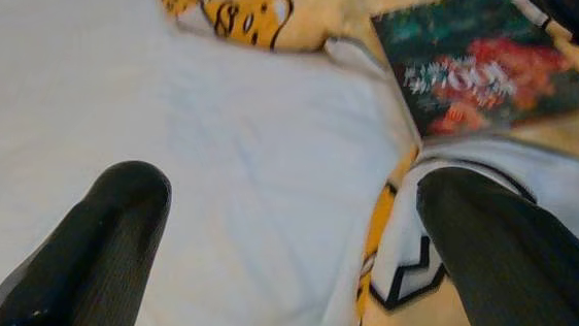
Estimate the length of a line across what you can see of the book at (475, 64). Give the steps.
True span ≈ 13.9 cm
Edges: (397, 84), (553, 45)
Span in the image = sqrt((553 - 397)^2 + (84 - 45)^2) = 161 px
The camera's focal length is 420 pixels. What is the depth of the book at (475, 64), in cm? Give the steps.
Distance = focal length * true span / span in the image = 420 * 13.9 / 161 = 36.3 cm
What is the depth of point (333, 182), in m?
0.338
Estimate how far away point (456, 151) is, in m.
0.315
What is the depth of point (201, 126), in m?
0.419
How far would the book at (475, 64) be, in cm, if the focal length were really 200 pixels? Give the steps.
Distance = focal length * true span / span in the image = 200 * 13.9 / 161 = 17.3 cm
